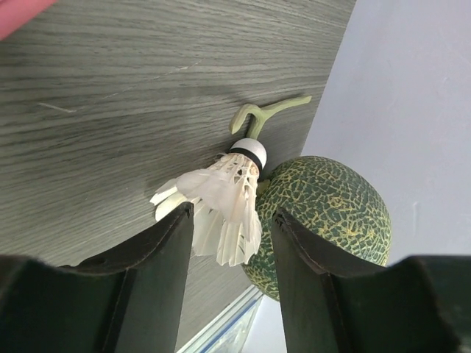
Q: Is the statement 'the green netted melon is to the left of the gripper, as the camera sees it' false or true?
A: False
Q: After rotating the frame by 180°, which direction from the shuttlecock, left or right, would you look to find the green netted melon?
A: Left
